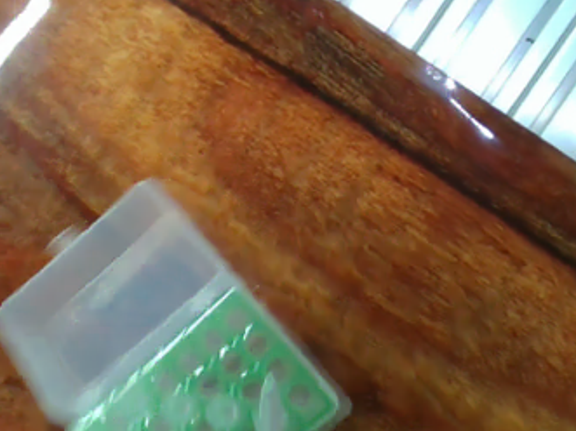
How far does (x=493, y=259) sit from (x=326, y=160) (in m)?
0.13

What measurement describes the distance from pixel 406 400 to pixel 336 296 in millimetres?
86

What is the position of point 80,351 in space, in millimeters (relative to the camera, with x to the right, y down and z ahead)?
(-140, 93, 531)

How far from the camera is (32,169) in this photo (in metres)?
0.55

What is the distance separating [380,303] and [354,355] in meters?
0.04

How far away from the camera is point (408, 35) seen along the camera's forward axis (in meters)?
0.55

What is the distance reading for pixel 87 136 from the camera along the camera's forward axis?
551 millimetres

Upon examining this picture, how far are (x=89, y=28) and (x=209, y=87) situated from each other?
0.307 feet

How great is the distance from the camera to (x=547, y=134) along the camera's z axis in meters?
0.55

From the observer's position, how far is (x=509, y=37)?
1.804ft

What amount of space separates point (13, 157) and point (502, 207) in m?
0.34

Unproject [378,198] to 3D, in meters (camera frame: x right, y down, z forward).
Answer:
(0.063, -0.011, 0.545)

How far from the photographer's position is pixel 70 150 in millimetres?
551

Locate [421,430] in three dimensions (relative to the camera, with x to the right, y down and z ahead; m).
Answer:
(0.092, 0.148, 0.538)

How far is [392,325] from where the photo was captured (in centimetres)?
54.2

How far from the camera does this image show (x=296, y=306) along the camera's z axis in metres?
0.54

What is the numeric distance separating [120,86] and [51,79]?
0.05 metres

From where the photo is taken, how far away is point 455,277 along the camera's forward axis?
0.54 metres
